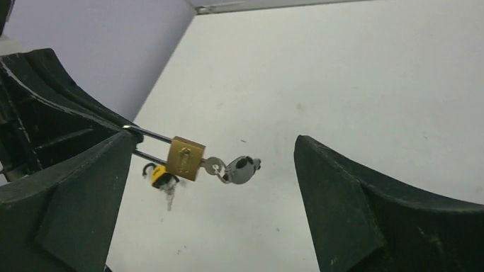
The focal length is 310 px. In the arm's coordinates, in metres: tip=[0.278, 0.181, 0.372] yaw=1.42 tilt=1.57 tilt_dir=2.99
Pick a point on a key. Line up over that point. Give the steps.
Key: pixel (214, 163)
Going straight down, the gripper lands at: (378, 269)
Gap right in the picture ≈ -0.050 m
Gap up in the picture ≈ 0.034 m
Picture right, in the arm's axes = (cos(yaw), sin(yaw)) = (cos(1.42), sin(1.42)) = (0.150, 0.989)
Picture up, in the arm's axes = (-sin(yaw), cos(yaw)) = (-0.989, 0.150)
Move = gap right × picture right + gap up × picture up = -0.050 × (0.150, 0.989) + 0.034 × (-0.989, 0.150) = (-0.041, -0.044) m
Goal = tip + move = (0.278, 0.181) + (-0.041, -0.044) = (0.237, 0.137) m
Length of the move = √((-0.041)² + (-0.044)²) = 0.060 m
Lined up before the move (within 0.02 m)? 0.060 ≥ 0.02, so no
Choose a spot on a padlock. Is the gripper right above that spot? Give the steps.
Padlock: pixel (186, 159)
Going straight down, the gripper lands at: (378, 269)
Gap right in the picture ≈ -0.066 m
Gap up in the picture ≈ 0.036 m
Picture right, in the arm's axes = (cos(yaw), sin(yaw)) = (cos(1.42), sin(1.42)) = (0.150, 0.989)
Picture up, in the arm's axes = (-sin(yaw), cos(yaw)) = (-0.989, 0.150)
Move = gap right × picture right + gap up × picture up = -0.066 × (0.150, 0.989) + 0.036 × (-0.989, 0.150) = (-0.046, -0.060) m
Goal = tip + move = (0.278, 0.181) + (-0.046, -0.060) = (0.232, 0.121) m
Length of the move = √((-0.046)² + (-0.060)²) = 0.076 m
Lined up (within 0.02 m)? 0.076 ≥ 0.02, so no
